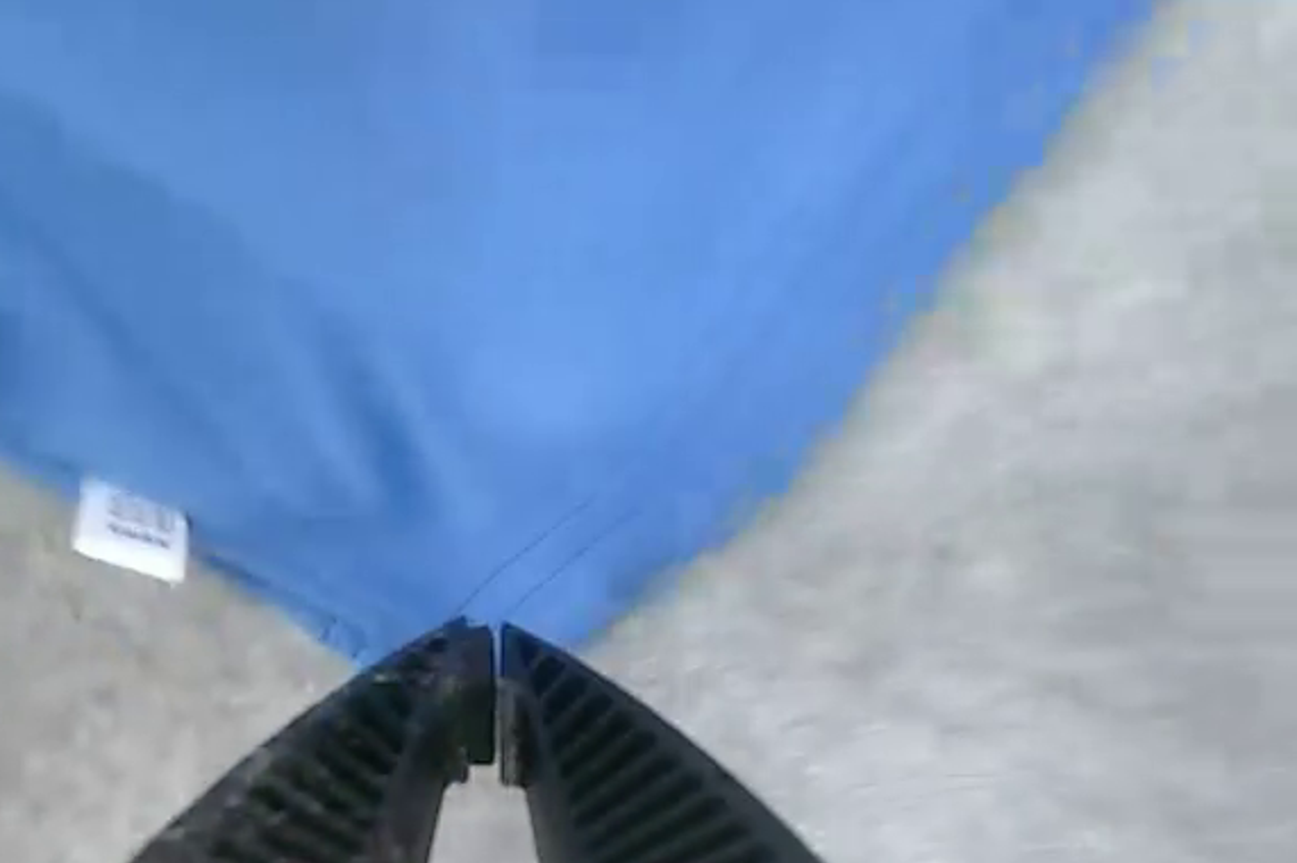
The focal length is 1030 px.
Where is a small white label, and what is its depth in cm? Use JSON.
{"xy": [130, 532], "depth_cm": 17.7}
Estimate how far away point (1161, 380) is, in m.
0.164
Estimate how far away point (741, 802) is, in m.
0.098
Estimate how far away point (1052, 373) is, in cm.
16.4
